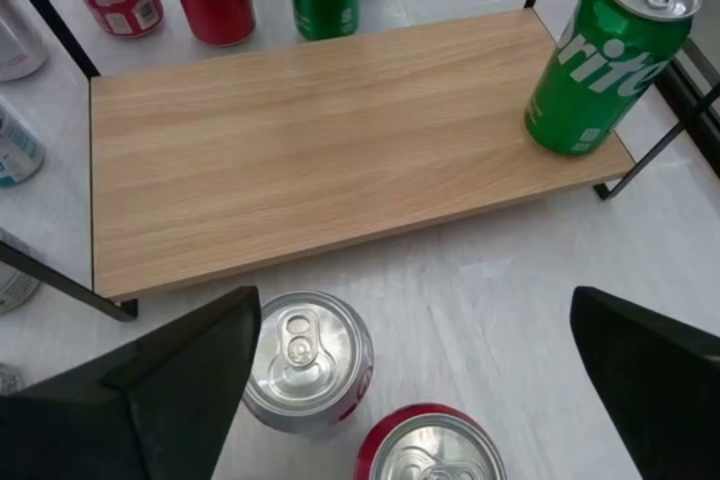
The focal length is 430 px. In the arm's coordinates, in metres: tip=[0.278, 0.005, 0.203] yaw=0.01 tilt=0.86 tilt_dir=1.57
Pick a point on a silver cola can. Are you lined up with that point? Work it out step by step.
Silver cola can: pixel (314, 366)
Where the gripper would land if lowered straight down: (387, 412)
Offset right in the picture ≈ -0.036 m
Offset up in the picture ≈ 0.004 m
Picture right, in the arm's axes = (cos(yaw), sin(yaw)) = (cos(0.01), sin(0.01)) = (1.000, 0.010)
Picture up, in the arm's axes = (-sin(yaw), cos(yaw)) = (-0.010, 1.000)
Move = offset right * picture right + offset up * picture up = -0.036 * (1.000, 0.010) + 0.004 * (-0.010, 1.000) = (-0.036, 0.004) m
New position = tip + move = (0.278, 0.005) + (-0.036, 0.004) = (0.242, 0.009) m
Distance to move = sqrt((-0.036)^2 + 0.004^2) = 0.036 m
Lined up (within 0.02 m)? 0.036 >= 0.02, so no
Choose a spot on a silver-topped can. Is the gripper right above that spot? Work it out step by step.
Silver-topped can: pixel (426, 444)
Where the gripper would land if lowered straight down: (387, 412)
Offset right in the picture ≈ 0.012 m
Offset up in the picture ≈ -0.026 m
Picture right, in the arm's axes = (cos(yaw), sin(yaw)) = (cos(0.01), sin(0.01)) = (1.000, 0.010)
Picture up, in the arm's axes = (-sin(yaw), cos(yaw)) = (-0.010, 1.000)
Move = offset right * picture right + offset up * picture up = 0.012 * (1.000, 0.010) + (-0.026) * (-0.010, 1.000) = (0.012, -0.026) m
New position = tip + move = (0.278, 0.005) + (0.012, -0.026) = (0.290, -0.021) m
Distance to move = sqrt(0.012^2 + (-0.026)^2) = 0.029 m
Lined up (within 0.02 m)? 0.029 >= 0.02, so no
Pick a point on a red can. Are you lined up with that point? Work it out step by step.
Red can: pixel (215, 31)
Where the gripper would land if lowered straight down: (387, 412)
Offset right in the picture ≈ -0.163 m
Offset up in the picture ≈ 0.335 m
Picture right, in the arm's axes = (cos(yaw), sin(yaw)) = (cos(0.01), sin(0.01)) = (1.000, 0.010)
Picture up, in the arm's axes = (-sin(yaw), cos(yaw)) = (-0.010, 1.000)
Move = offset right * picture right + offset up * picture up = -0.163 * (1.000, 0.010) + 0.335 * (-0.010, 1.000) = (-0.166, 0.333) m
New position = tip + move = (0.278, 0.005) + (-0.166, 0.333) = (0.112, 0.338) m
Distance to move = sqrt((-0.166)^2 + 0.333^2) = 0.372 m
Lined up (within 0.02 m)? 0.372 >= 0.02, so no
